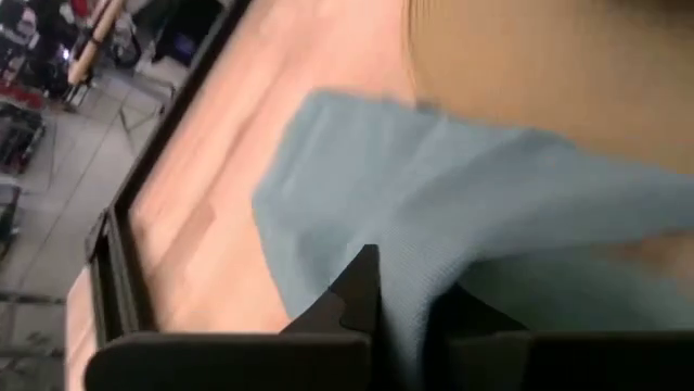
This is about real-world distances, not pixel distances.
The estimated distance from pixel (137, 131) to pixel (601, 228) is 159.0 inches.
Out of pixel (74, 52) and pixel (372, 115), the one further from the camera is pixel (74, 52).
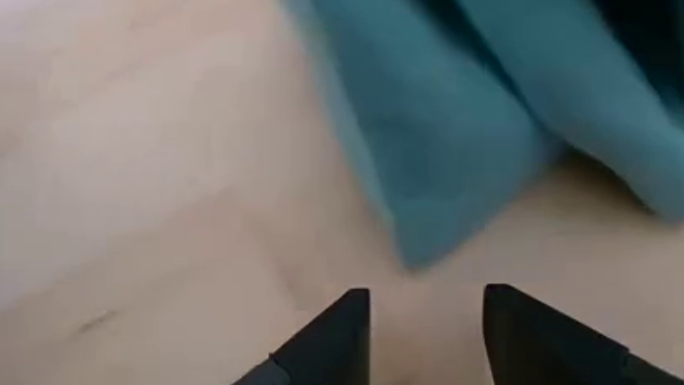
The estimated distance from pixel (615, 230) to pixel (640, 41) is 1.7 inches.
Out of pixel (428, 309) and pixel (269, 97), the one further from the camera is pixel (269, 97).
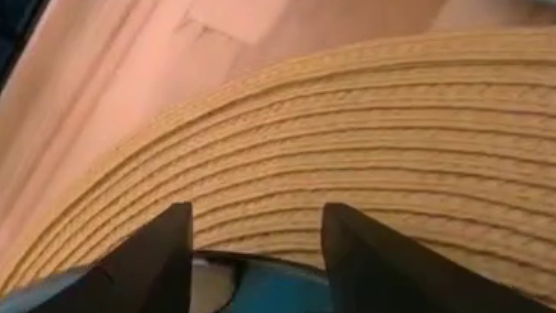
The estimated distance from pixel (53, 149) to pixel (221, 67) is 3.4 inches.
Out of pixel (166, 11) and pixel (447, 173), the one further from the camera is pixel (166, 11).
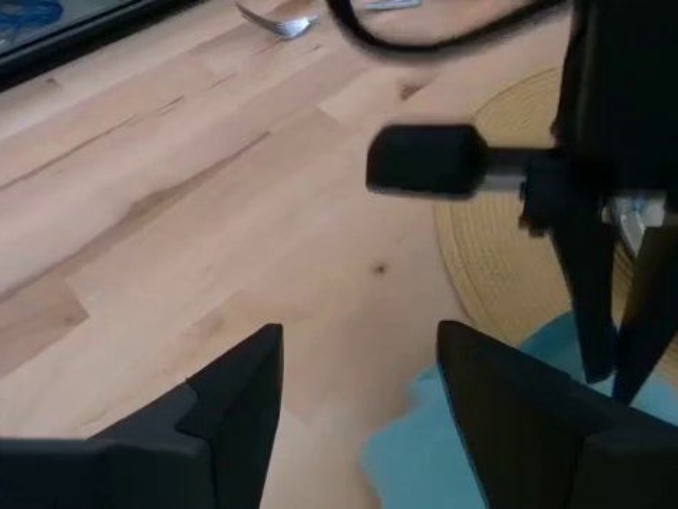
The estimated distance from pixel (55, 69) to pixel (342, 280) is 12.3 inches.
Out of pixel (554, 33) and pixel (36, 200), the one further from the camera is pixel (554, 33).
